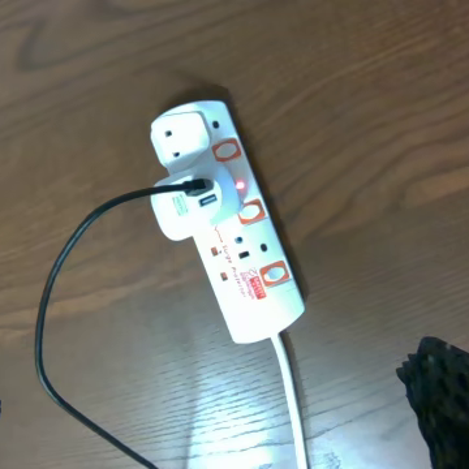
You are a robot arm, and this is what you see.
Aligning the TCP with the white adapter near (222, 215) requires a shift to the right.
In the pointing direction, the distance still to close between the jaws and the white adapter near (222, 215) is 0.23 m.
Projected onto the approach axis, the distance from the fingertips to the plug near (190, 210) comes to 0.23 m.
